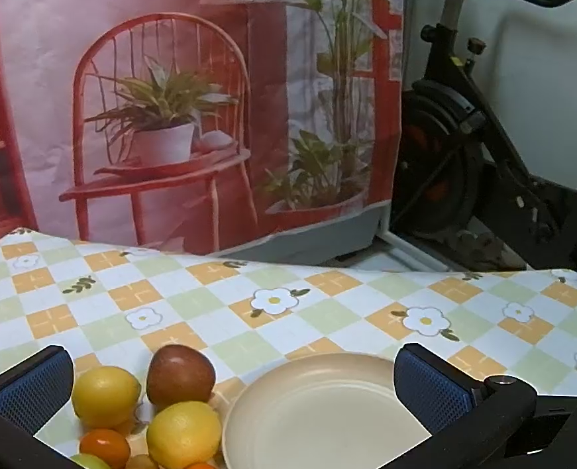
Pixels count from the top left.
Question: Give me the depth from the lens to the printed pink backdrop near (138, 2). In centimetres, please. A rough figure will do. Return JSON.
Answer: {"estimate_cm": 80}

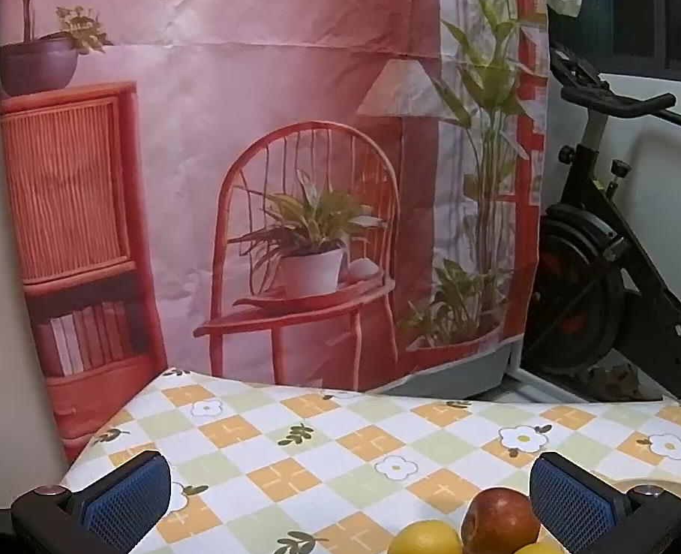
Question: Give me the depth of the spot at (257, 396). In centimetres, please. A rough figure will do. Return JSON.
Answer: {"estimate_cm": 61}

